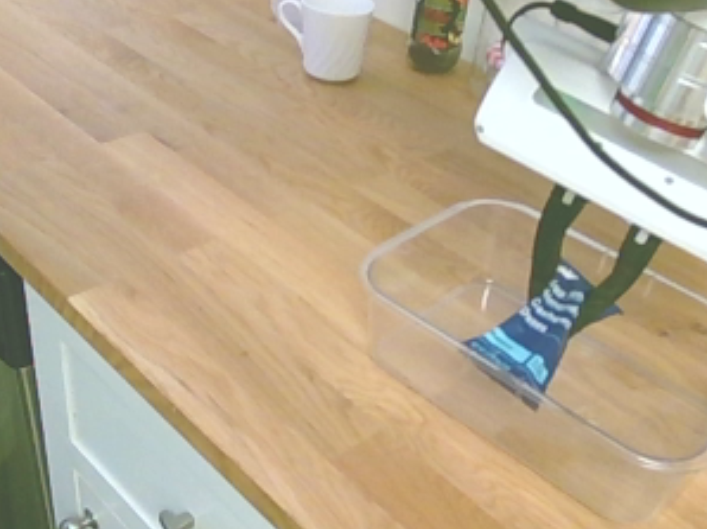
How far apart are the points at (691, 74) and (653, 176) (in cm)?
7.3
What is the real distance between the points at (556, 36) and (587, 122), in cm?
5.3
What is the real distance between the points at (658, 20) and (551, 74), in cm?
7.7
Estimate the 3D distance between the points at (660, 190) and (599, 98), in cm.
6.4
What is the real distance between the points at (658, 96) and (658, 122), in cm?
2.2
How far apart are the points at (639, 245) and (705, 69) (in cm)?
12.3
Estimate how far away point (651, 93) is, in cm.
48.7
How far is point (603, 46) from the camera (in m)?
0.530
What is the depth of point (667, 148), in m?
0.522
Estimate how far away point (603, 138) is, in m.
0.537
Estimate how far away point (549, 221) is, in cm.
58.5
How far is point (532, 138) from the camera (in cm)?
56.1
